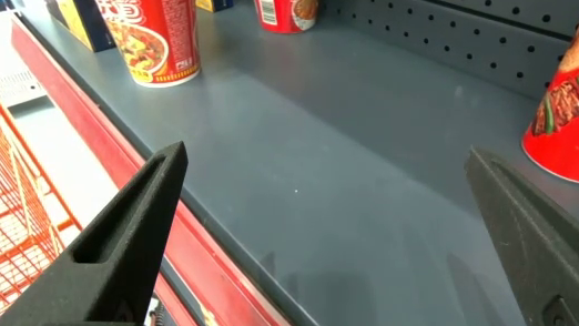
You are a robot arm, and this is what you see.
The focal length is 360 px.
> Which is closer to where the photo was taken from, the surface at (x=297, y=89) or the surface at (x=222, y=228)?
surface at (x=222, y=228)
> What's farther from the viewpoint: the surface at (x=374, y=286) or the surface at (x=335, y=155)?
surface at (x=335, y=155)
> Out of the surface at (x=231, y=20) and the surface at (x=320, y=267), which one is the farther away?
surface at (x=231, y=20)
> Where along the depth axis is the surface at (x=233, y=251), counting from the camera, in centimetres? Round it. Digits only.
20
> I want to know how far the surface at (x=374, y=286) is from the surface at (x=335, y=155). Answer in centimetres. Round it. Digits only.
10
